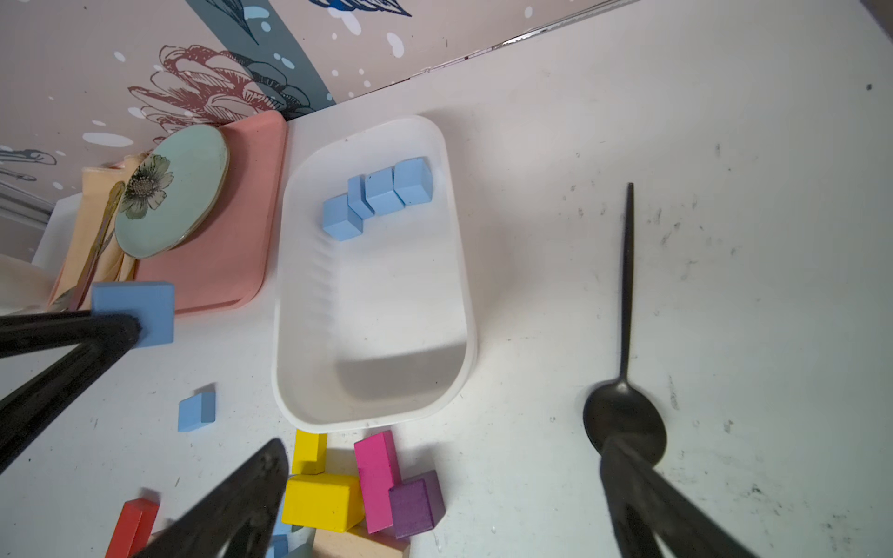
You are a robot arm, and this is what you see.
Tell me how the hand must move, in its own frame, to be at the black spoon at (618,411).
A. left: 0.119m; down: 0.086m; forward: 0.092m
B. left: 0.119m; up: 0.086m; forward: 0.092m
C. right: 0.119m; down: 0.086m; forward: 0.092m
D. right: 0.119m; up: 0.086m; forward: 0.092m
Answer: C.
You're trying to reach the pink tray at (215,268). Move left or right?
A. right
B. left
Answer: B.
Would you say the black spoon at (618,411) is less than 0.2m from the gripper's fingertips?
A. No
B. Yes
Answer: B.
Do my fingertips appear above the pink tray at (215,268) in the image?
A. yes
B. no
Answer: B.
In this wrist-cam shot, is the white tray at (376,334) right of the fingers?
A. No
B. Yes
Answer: A.
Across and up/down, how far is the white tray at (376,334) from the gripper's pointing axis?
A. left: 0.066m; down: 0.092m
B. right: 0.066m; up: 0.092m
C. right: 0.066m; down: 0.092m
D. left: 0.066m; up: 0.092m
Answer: A.
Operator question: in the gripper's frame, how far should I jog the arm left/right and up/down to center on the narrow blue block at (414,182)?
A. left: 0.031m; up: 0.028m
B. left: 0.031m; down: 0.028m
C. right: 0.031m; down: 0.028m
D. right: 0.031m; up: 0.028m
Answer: A.
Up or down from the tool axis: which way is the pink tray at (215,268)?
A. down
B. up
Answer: A.
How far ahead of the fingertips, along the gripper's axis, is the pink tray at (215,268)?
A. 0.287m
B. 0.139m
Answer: A.
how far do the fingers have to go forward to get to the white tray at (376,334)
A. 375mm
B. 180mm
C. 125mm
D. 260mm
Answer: B.
